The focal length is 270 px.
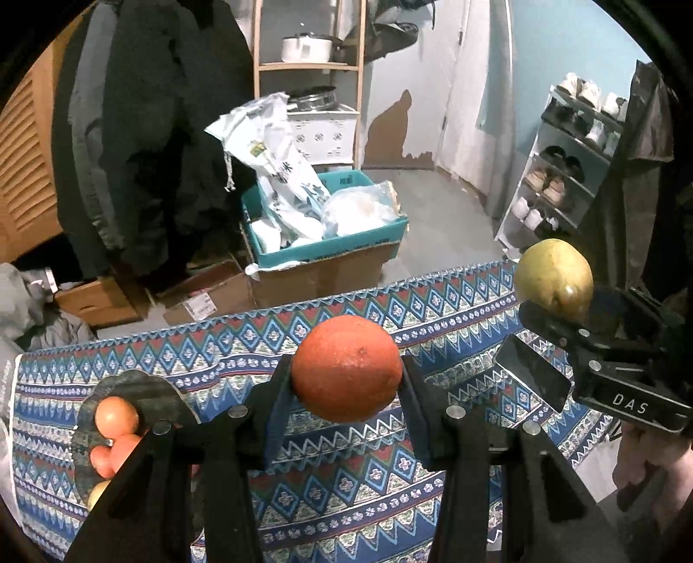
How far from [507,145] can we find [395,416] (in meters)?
1.528

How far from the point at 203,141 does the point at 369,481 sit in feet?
2.071

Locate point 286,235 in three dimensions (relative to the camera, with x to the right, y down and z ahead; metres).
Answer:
(-0.132, -0.127, 0.582)

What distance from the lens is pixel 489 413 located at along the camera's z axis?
1.008 ft

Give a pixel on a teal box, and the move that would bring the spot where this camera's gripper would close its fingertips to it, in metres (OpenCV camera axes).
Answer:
[338, 241], offset (-0.011, -0.138, 0.411)

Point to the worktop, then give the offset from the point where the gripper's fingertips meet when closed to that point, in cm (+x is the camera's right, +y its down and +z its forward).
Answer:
(432, 485), offset (10.4, 19.3, 10.9)

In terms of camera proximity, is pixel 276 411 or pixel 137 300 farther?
pixel 137 300

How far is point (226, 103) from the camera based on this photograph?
432 mm

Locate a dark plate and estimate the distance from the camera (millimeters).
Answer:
[129,389], 261 millimeters

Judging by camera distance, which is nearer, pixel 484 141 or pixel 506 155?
pixel 506 155

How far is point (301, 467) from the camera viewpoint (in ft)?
0.789

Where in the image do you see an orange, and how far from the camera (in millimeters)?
[346,368], 94 millimeters

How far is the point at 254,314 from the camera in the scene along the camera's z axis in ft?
1.164

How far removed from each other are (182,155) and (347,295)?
1.541ft

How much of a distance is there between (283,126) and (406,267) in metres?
0.711

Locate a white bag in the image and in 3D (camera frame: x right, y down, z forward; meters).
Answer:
(277, 165), at (-0.133, -0.252, 0.474)

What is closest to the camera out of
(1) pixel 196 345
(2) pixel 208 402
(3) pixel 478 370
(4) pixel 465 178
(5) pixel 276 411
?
(5) pixel 276 411

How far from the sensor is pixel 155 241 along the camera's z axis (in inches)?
18.10

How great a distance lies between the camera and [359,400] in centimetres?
9.3

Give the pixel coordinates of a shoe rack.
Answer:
(567,172)

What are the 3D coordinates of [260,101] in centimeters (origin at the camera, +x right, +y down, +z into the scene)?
(-17.5, -39.9, 43.0)

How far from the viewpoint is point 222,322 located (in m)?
0.342

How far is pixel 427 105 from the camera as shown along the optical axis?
1389 mm
